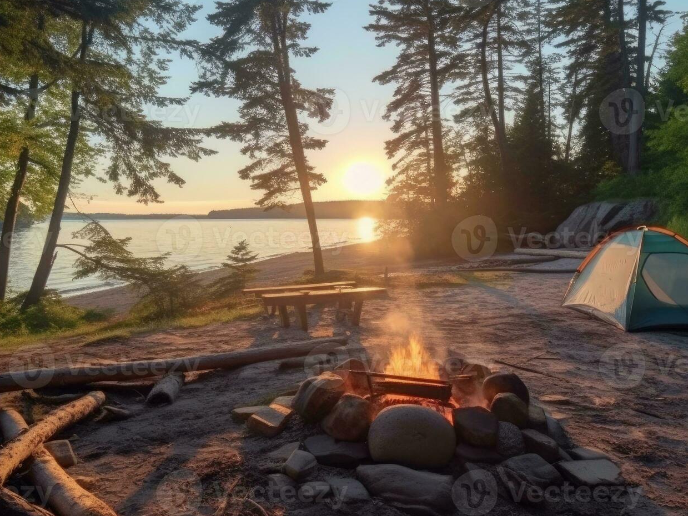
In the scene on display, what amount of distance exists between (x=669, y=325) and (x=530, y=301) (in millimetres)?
3633

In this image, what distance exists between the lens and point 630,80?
28397mm

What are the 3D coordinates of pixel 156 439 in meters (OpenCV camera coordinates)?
(-1.68, 1.63, 4.50)

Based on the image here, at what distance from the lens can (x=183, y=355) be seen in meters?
7.58

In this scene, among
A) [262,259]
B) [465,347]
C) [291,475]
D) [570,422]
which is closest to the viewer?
[291,475]

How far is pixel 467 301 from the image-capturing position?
465 inches

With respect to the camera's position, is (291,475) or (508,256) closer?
(291,475)

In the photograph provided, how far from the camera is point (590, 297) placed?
9559 mm

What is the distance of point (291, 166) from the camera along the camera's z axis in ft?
67.5

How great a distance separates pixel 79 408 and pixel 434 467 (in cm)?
353

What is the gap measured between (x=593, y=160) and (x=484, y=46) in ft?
36.5

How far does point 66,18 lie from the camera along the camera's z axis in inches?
509

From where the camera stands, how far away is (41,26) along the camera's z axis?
11.5m

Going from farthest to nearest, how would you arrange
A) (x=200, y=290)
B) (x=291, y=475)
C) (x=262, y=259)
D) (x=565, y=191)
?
1. (x=262, y=259)
2. (x=565, y=191)
3. (x=200, y=290)
4. (x=291, y=475)

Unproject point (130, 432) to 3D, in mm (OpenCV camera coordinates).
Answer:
(-2001, 1643, 4694)

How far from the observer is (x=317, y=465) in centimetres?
377

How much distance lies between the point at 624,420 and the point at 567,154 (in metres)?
40.1

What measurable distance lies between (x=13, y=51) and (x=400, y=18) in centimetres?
2105

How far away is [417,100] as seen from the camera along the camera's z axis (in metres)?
29.1

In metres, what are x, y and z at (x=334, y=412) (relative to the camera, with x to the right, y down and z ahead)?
(-0.08, 1.28, 4.08)

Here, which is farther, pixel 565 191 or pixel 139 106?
pixel 565 191

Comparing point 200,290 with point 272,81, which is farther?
point 272,81

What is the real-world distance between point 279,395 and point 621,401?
3.65m
